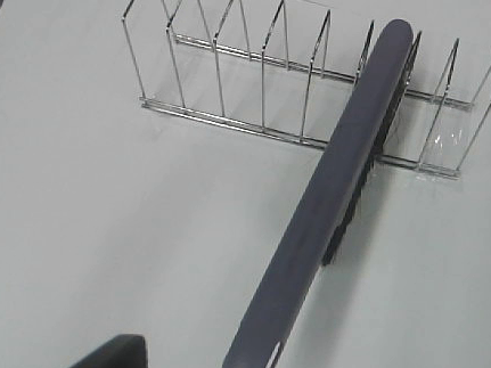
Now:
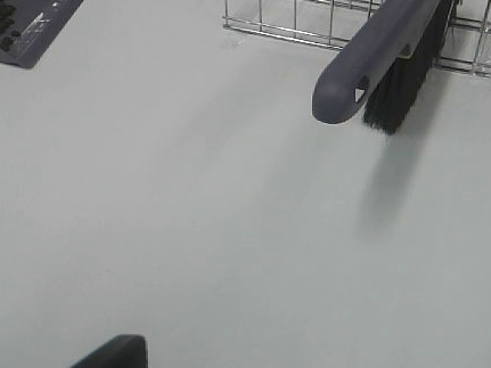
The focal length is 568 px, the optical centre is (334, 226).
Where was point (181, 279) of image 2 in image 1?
out of view
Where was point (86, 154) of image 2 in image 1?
out of view
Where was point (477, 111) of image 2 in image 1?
[418, 225]
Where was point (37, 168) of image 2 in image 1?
out of view
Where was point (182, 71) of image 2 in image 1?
[98, 181]
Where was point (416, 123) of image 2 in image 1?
[352, 247]
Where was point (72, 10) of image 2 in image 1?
out of view
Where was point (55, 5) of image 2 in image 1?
out of view
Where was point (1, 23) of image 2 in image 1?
out of view
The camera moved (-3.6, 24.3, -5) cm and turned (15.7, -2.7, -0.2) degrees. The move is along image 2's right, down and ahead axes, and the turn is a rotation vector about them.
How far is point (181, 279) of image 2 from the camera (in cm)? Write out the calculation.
In image 1: out of view, so can't triangulate
Estimated depth ≈ 39.6 cm
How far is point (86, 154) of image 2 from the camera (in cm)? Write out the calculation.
In image 1: out of view, so can't triangulate
Estimated depth ≈ 46.6 cm
